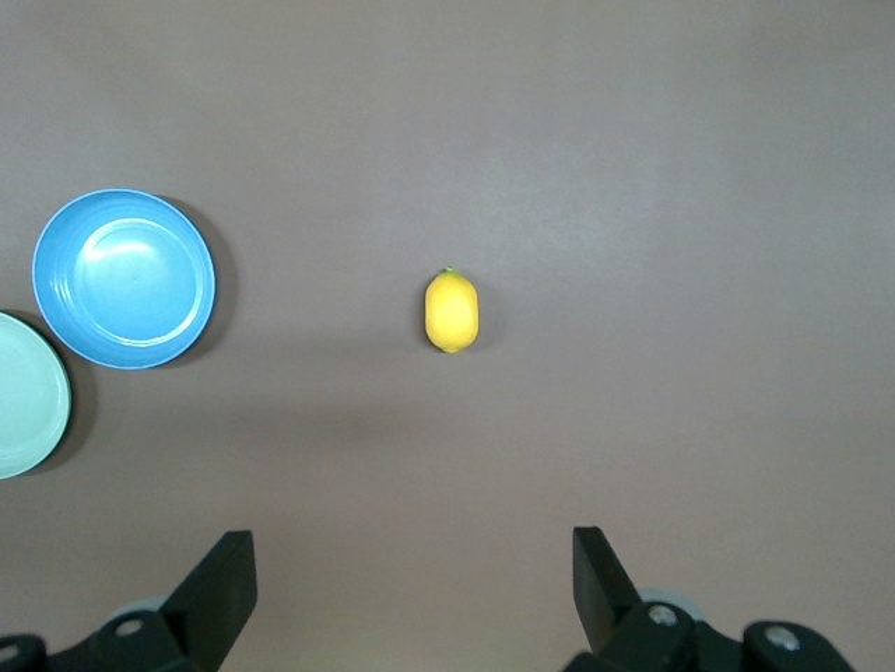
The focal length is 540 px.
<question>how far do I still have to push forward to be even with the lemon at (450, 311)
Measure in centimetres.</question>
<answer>It's 41.0 cm.</answer>
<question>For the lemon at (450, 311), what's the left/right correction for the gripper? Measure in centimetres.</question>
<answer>About 1.5 cm right, I think.</answer>
